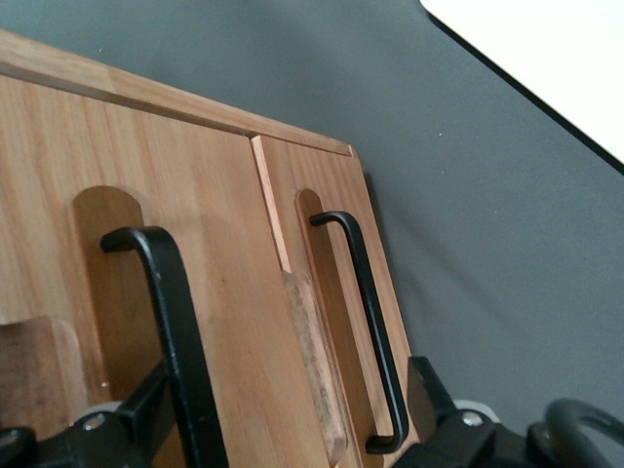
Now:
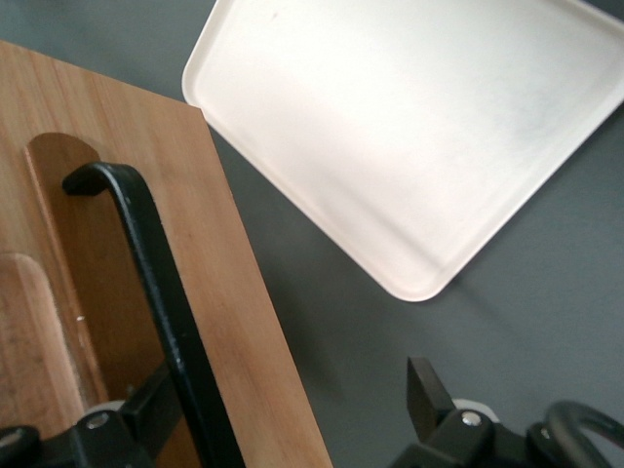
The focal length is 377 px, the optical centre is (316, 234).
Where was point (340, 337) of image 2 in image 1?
out of view
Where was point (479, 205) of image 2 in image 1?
out of view
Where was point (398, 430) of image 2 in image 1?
out of view
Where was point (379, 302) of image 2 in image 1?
out of view
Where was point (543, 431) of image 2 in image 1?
on the gripper
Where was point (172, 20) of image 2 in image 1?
out of view
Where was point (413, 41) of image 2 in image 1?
out of view
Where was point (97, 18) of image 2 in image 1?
out of view
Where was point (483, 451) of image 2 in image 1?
on the gripper
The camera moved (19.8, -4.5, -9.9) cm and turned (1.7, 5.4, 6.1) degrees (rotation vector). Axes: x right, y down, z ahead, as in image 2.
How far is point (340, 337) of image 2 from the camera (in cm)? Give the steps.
Same point in image 1: out of view, so can't triangulate
Estimated depth ~ 40.2 cm
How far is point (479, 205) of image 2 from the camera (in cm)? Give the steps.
Same point in image 1: out of view, so can't triangulate
Estimated depth ~ 32.8 cm
